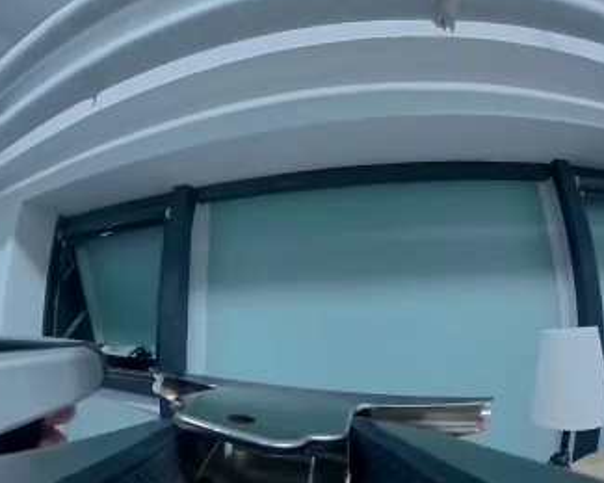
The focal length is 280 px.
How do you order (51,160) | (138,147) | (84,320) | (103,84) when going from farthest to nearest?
1. (84,320)
2. (51,160)
3. (138,147)
4. (103,84)

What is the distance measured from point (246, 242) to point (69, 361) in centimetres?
109.6

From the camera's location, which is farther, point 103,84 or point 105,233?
point 105,233

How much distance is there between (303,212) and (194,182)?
50.8 cm

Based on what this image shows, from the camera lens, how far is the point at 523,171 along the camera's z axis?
3.396 feet

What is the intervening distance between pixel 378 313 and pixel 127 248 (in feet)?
4.243

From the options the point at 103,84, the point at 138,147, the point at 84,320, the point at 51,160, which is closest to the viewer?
the point at 103,84

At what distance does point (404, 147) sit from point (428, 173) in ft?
0.554

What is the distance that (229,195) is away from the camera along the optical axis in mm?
1230

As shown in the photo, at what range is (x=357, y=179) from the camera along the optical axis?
3.716 feet

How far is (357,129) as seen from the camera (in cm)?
91.3

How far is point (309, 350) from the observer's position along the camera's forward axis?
1.010m

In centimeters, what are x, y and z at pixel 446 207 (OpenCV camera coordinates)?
(58.3, -14.8, 109.1)

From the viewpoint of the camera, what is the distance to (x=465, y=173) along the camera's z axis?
1.069 metres

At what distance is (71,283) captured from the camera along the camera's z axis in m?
1.356

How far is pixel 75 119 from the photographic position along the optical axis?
980mm

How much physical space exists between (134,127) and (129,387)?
1.154m

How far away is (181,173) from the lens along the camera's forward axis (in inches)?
44.08

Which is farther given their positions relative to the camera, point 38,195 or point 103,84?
point 38,195

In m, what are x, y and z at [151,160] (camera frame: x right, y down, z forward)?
(-0.578, -0.332, 1.001)

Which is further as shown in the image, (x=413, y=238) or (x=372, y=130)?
(x=413, y=238)

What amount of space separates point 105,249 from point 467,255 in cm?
179.3

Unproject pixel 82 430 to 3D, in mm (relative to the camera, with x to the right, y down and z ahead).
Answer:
(-1174, 990, 1026)
